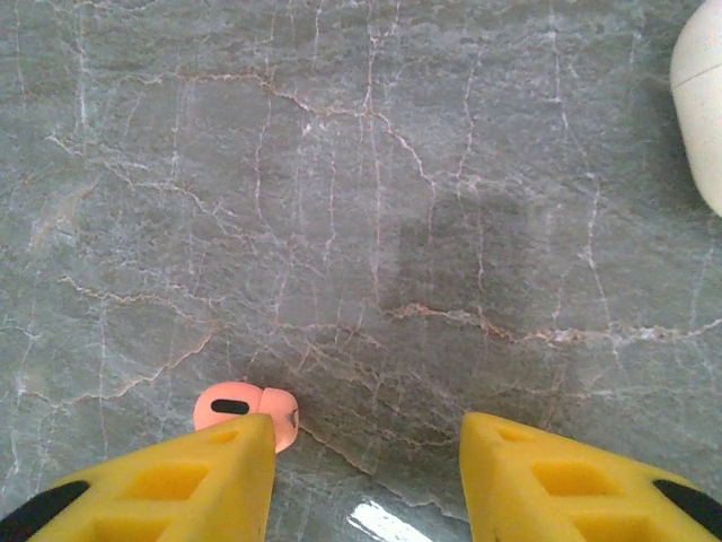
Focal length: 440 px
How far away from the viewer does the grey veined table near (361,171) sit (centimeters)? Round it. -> 10 centimeters
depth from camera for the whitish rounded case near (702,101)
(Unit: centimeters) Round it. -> 7 centimeters
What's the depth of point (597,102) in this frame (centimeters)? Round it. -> 9 centimeters
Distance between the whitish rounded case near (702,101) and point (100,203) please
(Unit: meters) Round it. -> 0.13 meters
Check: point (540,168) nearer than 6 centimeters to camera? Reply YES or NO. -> NO
